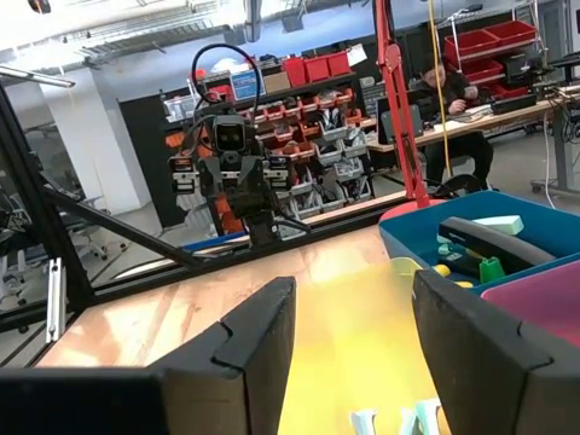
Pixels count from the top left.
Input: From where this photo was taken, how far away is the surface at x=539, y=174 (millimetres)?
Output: Around 3283 mm.
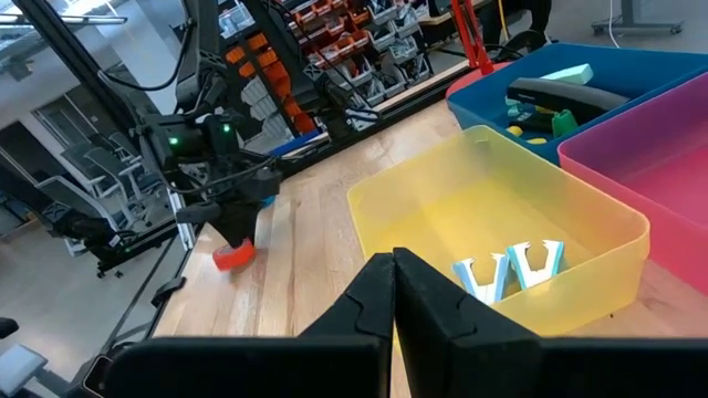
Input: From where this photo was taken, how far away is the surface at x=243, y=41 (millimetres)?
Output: Around 2545 mm.
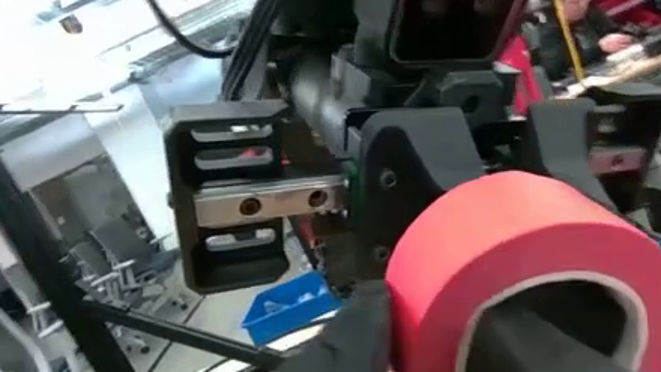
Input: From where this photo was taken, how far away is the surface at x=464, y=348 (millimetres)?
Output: Around 86 mm.
